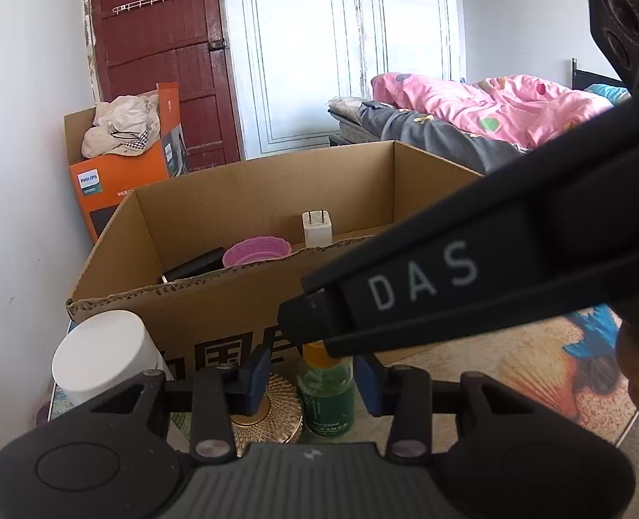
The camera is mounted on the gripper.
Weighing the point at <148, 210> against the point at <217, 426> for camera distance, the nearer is the point at <217, 426>.
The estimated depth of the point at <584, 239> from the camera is 3 centimeters.
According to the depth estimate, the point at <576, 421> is 17 centimeters from the camera.
